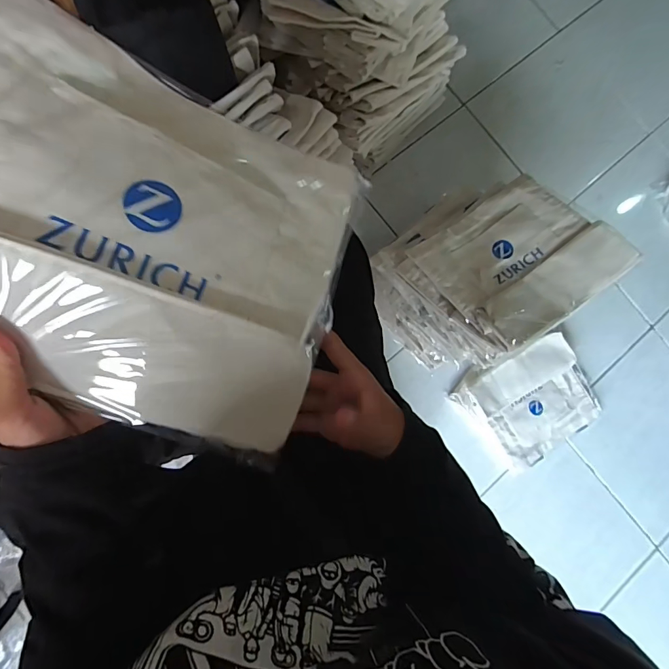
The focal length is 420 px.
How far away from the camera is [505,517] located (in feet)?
3.406

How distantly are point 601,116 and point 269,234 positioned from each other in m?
1.367

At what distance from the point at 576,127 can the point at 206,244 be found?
1361mm

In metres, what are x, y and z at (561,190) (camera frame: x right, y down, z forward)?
(0.638, -0.408, 1.185)

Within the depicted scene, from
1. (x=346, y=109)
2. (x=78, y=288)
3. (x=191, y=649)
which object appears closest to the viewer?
(x=78, y=288)

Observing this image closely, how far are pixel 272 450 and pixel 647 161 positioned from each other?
146.5 centimetres

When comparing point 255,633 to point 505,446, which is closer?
point 255,633

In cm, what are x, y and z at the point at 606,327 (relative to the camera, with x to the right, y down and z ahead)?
(76.1, -2.1, 120.5)

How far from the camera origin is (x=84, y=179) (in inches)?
9.69

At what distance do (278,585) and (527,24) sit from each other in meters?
1.529

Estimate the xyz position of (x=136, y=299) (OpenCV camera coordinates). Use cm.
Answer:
(-12.2, -2.2, 25.3)

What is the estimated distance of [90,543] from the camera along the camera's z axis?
10.80 inches

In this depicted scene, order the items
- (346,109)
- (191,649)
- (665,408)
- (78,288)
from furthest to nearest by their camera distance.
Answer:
1. (665,408)
2. (346,109)
3. (191,649)
4. (78,288)

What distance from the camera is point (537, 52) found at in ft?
4.028

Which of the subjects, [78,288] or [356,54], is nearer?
[78,288]

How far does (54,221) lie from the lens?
0.793ft

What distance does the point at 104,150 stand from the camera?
0.833 ft

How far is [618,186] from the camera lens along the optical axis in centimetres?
124.1

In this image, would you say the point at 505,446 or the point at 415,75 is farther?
the point at 505,446

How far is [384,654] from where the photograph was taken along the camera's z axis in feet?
0.894

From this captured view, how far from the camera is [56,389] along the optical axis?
0.262 m

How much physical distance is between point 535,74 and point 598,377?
2.983ft

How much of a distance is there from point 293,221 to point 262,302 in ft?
0.240
